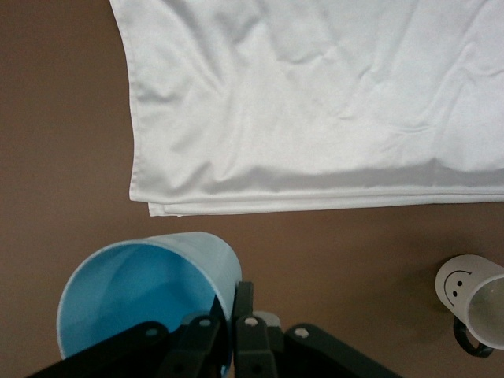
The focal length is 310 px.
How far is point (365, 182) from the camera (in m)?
0.430
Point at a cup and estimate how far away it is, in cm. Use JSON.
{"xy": [469, 281], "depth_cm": 37.9}
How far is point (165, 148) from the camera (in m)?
0.455
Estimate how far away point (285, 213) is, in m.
0.452
